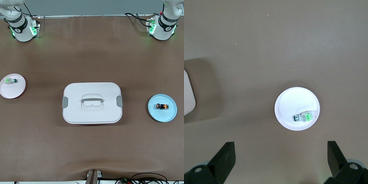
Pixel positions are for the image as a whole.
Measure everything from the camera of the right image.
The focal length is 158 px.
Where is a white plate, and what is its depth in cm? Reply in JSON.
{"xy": [288, 100], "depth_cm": 64.8}
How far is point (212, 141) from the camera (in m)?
0.684
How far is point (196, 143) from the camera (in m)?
0.687
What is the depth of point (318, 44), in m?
0.615
